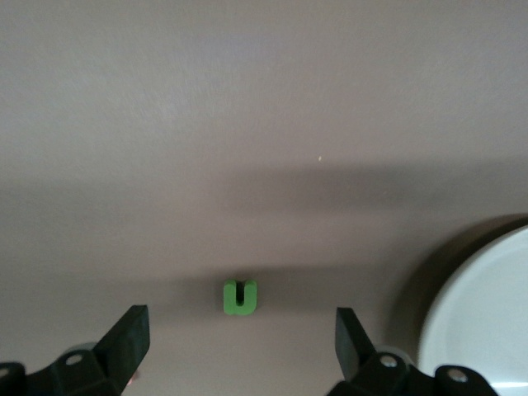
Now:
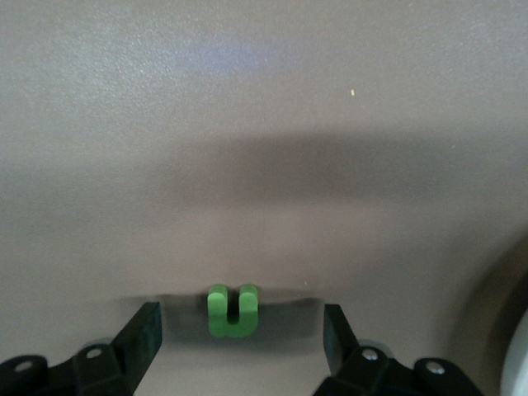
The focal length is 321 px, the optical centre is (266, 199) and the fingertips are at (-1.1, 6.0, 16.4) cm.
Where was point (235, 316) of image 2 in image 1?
[241, 301]
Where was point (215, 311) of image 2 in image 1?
[228, 296]
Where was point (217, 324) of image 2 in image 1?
[229, 305]
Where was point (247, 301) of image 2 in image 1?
[249, 291]
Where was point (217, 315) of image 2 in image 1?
[229, 299]
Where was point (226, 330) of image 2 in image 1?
[235, 309]
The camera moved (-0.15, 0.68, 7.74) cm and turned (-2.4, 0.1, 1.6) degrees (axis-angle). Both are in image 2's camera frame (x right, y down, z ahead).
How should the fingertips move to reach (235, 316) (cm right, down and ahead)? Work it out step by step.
Same point in image 1: (241, 301)
Lens distortion: small
With the camera's turn undone = (241, 301) rotated by (2.4, -0.1, -1.6) degrees = (243, 287)
Parallax in y = 287 − 316 = -29 px
Pixels from centre = 287 − 199 = 88 px
Depth = (focal length × move down − pixels from centre × move ahead) ÷ parallax = (321 × 0.68 − 88 × 7.74) ÷ (-29) = (218.28 − 681.12) ÷ (-29) = -462.84 ÷ (-29) = 16.0 cm
Right of the camera = (x − centre x) × depth ÷ focal length = (235 − 266) × 16.0 ÷ 321 = -1.5 cm
Down from the camera = (y − centre y) × depth ÷ focal length = (316 − 199) × 16.0 ÷ 321 = 5.8 cm
From the fingertips = (right, down, depth) − fingertips = (-1.5, 5.8, 16.0) − (-1.1, 6.0, 16.4) = (-0.4, -0.2, -0.4) cm
Would closing now pinch that exact spot? yes
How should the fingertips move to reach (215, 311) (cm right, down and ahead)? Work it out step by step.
Same point in image 1: (228, 296)
Lens distortion: small
With the camera's turn undone = (228, 296) rotated by (2.4, -0.1, -1.6) degrees = (230, 283)
Parallax in y = 283 − 311 = -28 px
Pixels from centre = 283 − 199 = 84 px
Depth = (focal length × move down − pixels from centre × move ahead) ÷ parallax = (321 × 0.68 − 84 × 7.74) ÷ (-28) = (218.28 − 650.16) ÷ (-28) = -431.88 ÷ (-28) = 15.4 cm
Right of the camera = (x − centre x) × depth ÷ focal length = (215 − 266) × 15.4 ÷ 321 = -2.4 cm
Down from the camera = (y − centre y) × depth ÷ focal length = (311 − 199) × 15.4 ÷ 321 = 5.4 cm
From the fingertips = (right, down, depth) − fingertips = (-2.4, 5.4, 15.4) − (-1.1, 6.0, 16.4) = (-1.3, -0.6, -1.0) cm
Would closing now pinch that exact spot? yes
